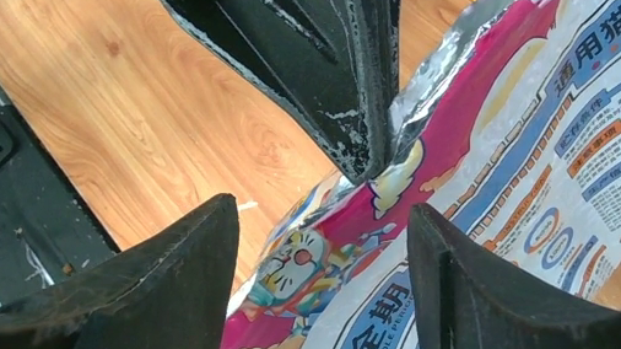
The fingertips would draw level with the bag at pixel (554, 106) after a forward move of 49 millimeters.
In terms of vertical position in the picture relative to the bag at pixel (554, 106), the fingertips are further down.
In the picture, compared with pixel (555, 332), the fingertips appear higher.
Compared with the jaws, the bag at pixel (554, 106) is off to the right.
